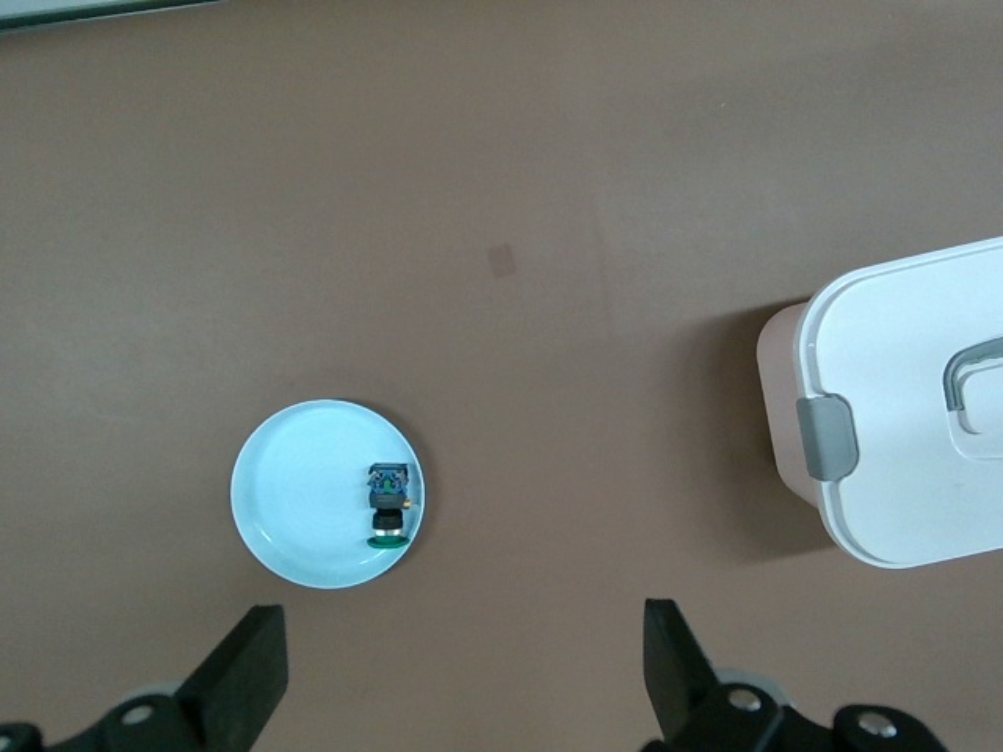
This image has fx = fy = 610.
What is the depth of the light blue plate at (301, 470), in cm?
59.4
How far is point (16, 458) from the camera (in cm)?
59.0
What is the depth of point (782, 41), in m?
0.590
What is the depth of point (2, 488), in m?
0.591
